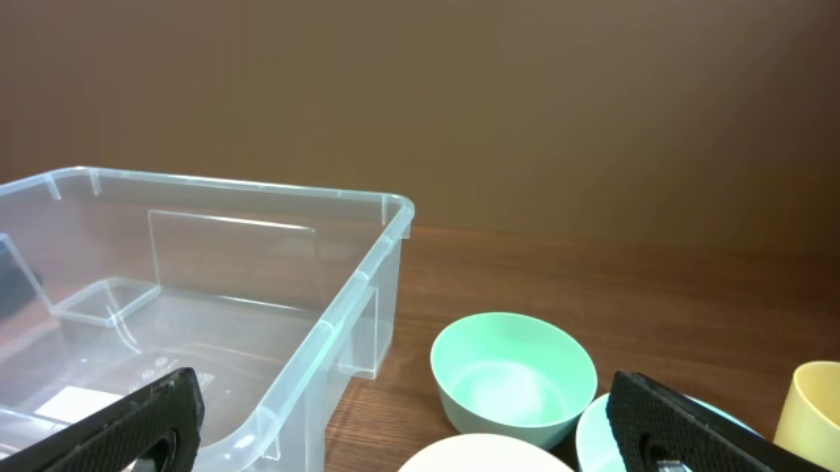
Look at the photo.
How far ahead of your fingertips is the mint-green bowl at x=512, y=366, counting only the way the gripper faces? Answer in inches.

8

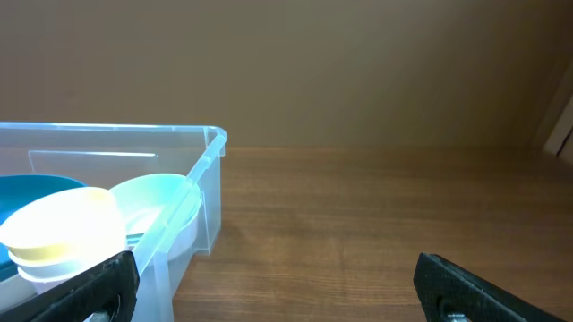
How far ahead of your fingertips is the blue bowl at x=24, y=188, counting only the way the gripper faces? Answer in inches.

10

